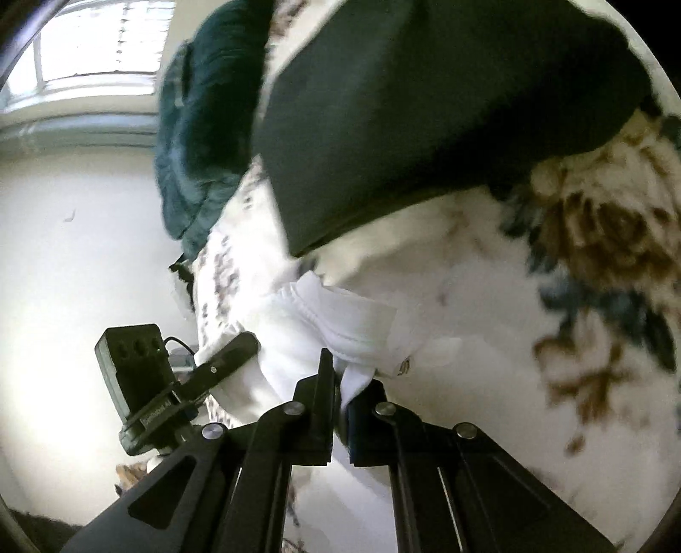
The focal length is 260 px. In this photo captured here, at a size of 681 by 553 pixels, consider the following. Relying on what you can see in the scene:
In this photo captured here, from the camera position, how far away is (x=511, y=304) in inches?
4.68

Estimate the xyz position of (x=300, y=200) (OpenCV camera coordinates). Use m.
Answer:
(-0.036, -0.076, 0.213)

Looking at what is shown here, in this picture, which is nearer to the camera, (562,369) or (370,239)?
(562,369)

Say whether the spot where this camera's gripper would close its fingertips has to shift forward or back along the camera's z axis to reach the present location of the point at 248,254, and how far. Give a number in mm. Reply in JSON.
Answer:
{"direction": "forward", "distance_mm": 280}

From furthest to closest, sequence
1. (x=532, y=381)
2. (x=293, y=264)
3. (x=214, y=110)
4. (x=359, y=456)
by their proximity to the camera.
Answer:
(x=214, y=110) > (x=293, y=264) > (x=532, y=381) > (x=359, y=456)

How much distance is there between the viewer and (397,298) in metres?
0.17

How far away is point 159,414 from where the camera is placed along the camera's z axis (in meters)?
0.13

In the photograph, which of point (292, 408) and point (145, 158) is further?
point (145, 158)

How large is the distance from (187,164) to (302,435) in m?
0.56

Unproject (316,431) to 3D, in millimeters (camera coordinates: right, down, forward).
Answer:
(-9, 45, 74)

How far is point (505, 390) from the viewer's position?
114 mm

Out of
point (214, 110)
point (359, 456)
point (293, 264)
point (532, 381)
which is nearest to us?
point (359, 456)

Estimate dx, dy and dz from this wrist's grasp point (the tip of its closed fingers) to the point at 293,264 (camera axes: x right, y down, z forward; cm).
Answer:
(-5.6, -6.3, 15.4)

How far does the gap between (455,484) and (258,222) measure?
404 mm

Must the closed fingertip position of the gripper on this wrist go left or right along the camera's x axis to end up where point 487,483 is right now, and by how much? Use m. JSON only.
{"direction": "right", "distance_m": 0.035}

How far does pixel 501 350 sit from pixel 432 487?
0.10m

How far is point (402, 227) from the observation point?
6.78 inches

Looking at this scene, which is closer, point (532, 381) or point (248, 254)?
point (532, 381)

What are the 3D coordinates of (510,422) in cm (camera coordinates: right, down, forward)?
(9.0, 7.3, 10.7)

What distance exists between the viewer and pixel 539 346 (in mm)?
104

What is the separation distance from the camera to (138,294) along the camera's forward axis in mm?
1548

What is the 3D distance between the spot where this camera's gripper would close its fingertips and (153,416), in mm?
142

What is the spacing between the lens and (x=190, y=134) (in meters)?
0.40

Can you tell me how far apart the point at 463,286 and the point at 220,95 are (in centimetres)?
56.4

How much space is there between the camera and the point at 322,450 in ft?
0.22

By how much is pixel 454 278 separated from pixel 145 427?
22.7 cm

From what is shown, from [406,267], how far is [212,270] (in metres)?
0.62
